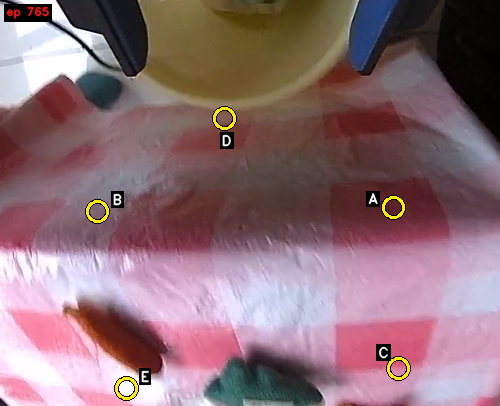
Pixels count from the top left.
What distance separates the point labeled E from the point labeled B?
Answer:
About 0.158 meters, straight-line.
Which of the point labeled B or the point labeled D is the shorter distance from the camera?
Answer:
The point labeled B.
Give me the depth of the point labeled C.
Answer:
About 0.241 meters from the camera.
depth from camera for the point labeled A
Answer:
Its depth is about 0.201 meters.
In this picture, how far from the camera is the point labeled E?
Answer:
Estimated at 0.302 meters.
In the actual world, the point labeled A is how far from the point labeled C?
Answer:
About 0.115 meters, straight-line.
